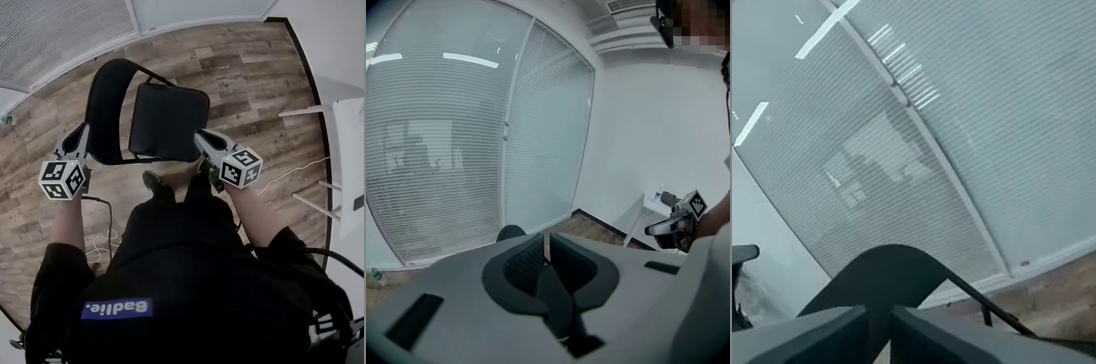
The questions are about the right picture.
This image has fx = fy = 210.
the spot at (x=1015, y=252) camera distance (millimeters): 1043
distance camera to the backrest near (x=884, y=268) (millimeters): 477
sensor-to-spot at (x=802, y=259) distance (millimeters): 1415
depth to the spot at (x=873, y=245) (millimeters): 1216
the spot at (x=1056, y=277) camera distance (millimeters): 957
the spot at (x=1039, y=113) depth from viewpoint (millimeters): 828
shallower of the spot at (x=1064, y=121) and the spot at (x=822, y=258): spot at (x=1064, y=121)
